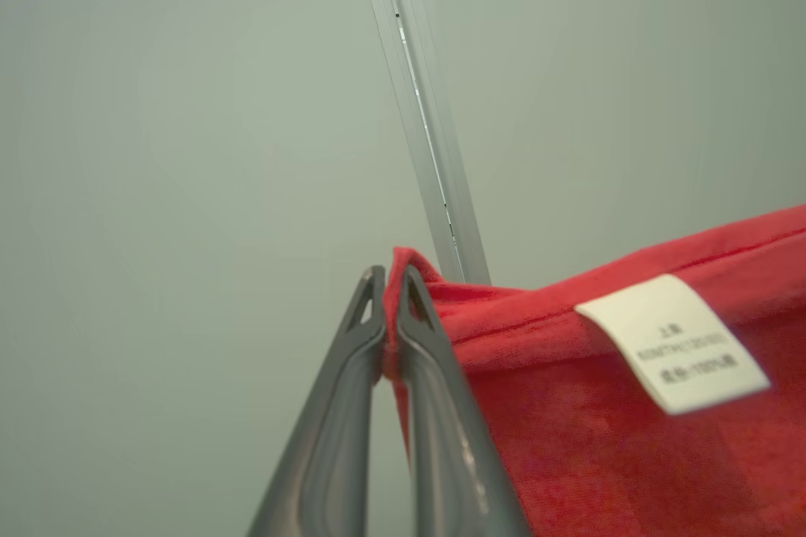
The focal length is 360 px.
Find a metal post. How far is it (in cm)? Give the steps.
Pixel: (433, 149)
Opposite edges: (408, 147), (456, 136)
Span in pixels = √((456 − 408)² + (147 − 136)²) = 49 px
Real span ≈ 6.6 cm
Depth = focal length × real span / span in pixels = 360 × 6.6 / 49 = 48.5 cm
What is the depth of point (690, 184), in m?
0.524
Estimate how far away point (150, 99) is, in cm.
44.0
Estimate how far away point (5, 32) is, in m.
0.410
